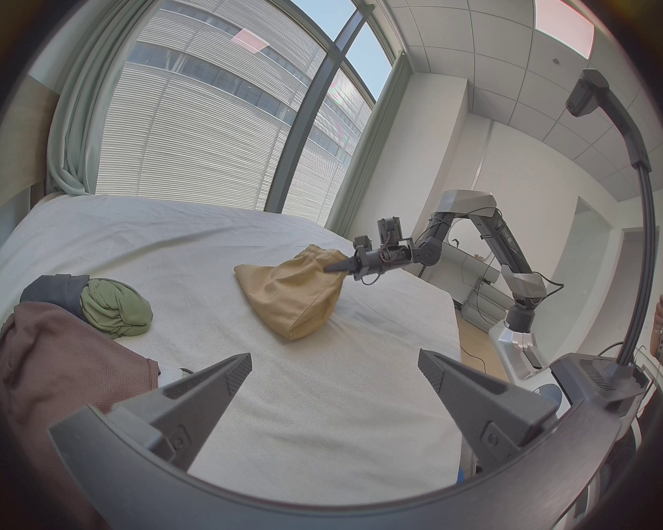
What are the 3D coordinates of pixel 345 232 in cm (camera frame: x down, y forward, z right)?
(-41.9, 225.8, 18.1)

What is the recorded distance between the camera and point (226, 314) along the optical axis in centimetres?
29.2

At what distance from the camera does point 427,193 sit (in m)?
1.835

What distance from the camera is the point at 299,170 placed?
1.506 m

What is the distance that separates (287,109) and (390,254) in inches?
60.21

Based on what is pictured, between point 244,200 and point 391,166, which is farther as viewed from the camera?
point 391,166

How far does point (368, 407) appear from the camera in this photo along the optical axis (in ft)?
0.742

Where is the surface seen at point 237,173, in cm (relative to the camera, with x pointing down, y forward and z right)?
(-68.5, 115.3, -69.5)

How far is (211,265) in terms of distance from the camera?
40.2 centimetres

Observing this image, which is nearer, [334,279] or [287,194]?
[334,279]

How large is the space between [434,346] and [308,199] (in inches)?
66.55

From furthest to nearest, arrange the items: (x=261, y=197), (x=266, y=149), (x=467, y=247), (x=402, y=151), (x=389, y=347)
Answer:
(x=467, y=247) > (x=402, y=151) > (x=261, y=197) > (x=266, y=149) > (x=389, y=347)

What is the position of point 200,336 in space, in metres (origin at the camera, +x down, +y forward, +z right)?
(0.111, 0.229, -0.203)

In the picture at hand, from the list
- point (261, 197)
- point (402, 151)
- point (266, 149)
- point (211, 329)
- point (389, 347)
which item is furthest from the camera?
point (402, 151)

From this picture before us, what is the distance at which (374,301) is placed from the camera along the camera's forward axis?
1.878ft

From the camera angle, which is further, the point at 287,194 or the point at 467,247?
the point at 467,247

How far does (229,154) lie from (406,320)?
1.434 meters

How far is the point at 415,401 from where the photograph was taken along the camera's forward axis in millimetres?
256

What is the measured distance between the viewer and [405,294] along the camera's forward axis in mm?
738

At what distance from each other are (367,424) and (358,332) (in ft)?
0.698

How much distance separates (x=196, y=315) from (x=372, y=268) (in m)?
0.367

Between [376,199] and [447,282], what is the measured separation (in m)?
1.605

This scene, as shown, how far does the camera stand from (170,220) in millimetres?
526
